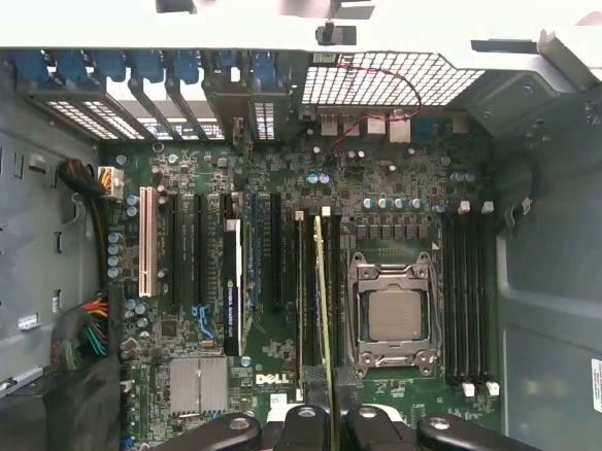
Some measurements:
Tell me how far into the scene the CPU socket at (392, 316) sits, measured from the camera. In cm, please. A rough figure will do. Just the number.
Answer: 33
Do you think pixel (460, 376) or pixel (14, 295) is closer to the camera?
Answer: pixel (14, 295)
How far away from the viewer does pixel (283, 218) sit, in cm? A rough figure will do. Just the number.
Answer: 34
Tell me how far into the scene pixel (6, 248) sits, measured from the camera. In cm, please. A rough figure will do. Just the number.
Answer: 22
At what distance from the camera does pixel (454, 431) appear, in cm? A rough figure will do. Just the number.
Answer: 10
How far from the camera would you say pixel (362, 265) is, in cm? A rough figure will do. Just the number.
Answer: 34
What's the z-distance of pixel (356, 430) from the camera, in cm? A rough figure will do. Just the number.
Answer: 11
